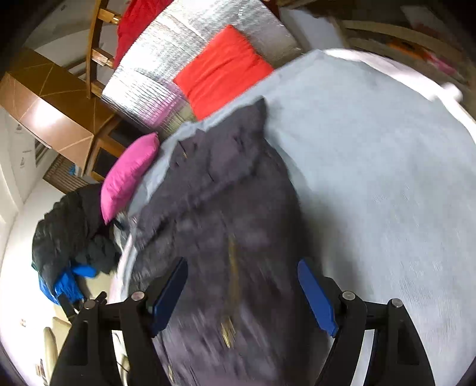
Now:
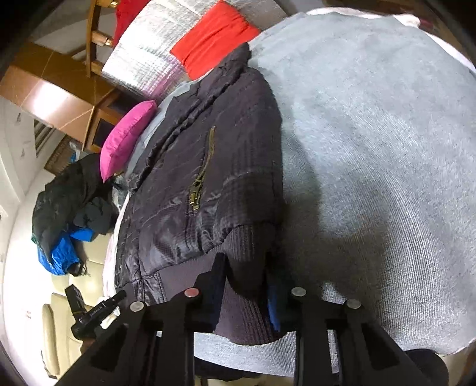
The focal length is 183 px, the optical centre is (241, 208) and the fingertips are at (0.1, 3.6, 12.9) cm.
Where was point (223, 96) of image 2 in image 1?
[242, 192]
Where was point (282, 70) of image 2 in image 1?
[307, 165]
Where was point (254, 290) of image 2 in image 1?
out of view
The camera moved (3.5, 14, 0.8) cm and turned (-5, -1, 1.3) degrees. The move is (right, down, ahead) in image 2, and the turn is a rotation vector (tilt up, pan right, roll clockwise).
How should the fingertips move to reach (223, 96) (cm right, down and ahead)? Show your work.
Match in image 1: (242, 192)
Lens distortion: too large to triangulate
Depth ≈ 25.4 cm
Right of the camera ≈ -2.9 cm
Down from the camera ≈ -18.0 cm
Offset = (right, down, depth) - fingertips = (-2.9, -18.0, 25.4) - (0.1, 3.6, 12.9) = (-3.0, -21.6, 12.5) cm
If I closed now, would that point be between the fingertips? no
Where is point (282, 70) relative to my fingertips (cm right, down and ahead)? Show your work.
Match in image 1: (307, 165)
Lens distortion: too large to triangulate
Depth ≈ 20.4 cm
Right of the camera ≈ 5.9 cm
Down from the camera ≈ -20.0 cm
Offset = (right, down, depth) - fingertips = (5.9, -20.0, 20.4) - (0.1, 3.6, 12.9) = (5.8, -23.6, 7.5) cm
If I closed now, would that point be between the fingertips? no
